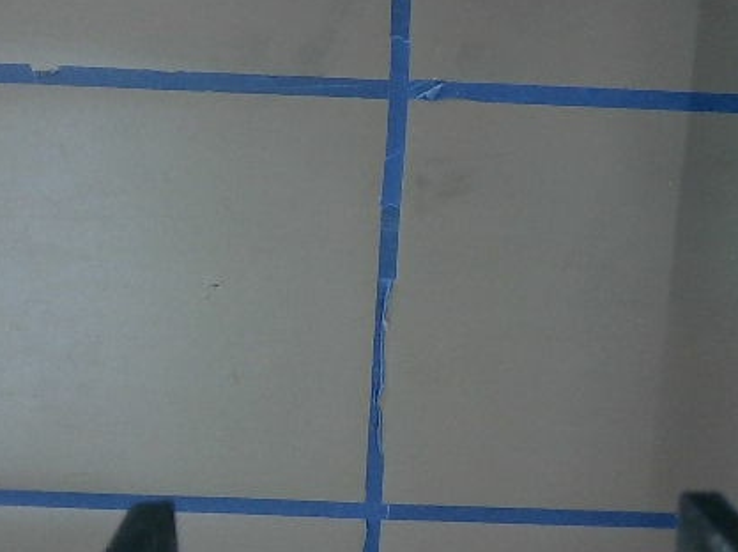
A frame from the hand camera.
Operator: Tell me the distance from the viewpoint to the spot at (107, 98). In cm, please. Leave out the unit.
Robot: 42.4
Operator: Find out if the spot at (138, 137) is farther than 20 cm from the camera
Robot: yes
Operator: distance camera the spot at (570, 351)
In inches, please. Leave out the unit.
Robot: 18.3
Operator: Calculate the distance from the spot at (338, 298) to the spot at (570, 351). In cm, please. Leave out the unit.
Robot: 13.3
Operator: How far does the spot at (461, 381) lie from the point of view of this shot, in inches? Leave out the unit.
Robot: 18.5
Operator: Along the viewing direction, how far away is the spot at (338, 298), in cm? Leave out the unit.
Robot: 45.5
